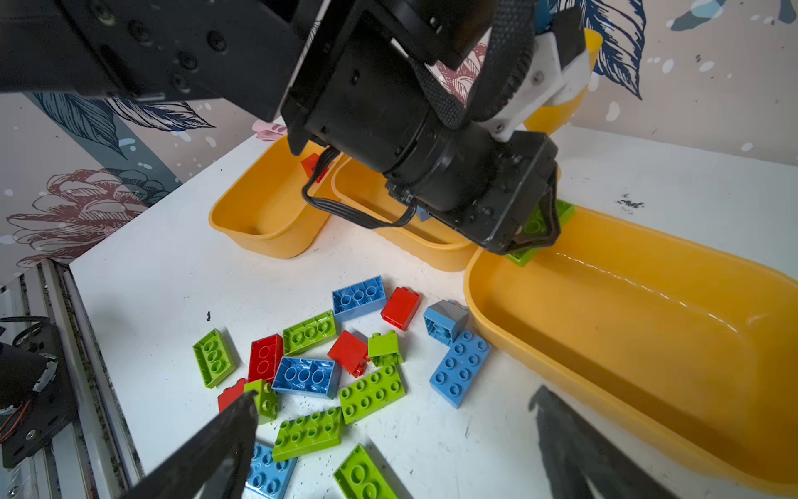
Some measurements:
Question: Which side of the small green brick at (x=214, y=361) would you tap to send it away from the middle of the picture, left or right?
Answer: Right.

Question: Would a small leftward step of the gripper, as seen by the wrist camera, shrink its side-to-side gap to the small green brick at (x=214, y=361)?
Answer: Yes.

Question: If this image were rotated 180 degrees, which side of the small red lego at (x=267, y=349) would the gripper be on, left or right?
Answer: Left.

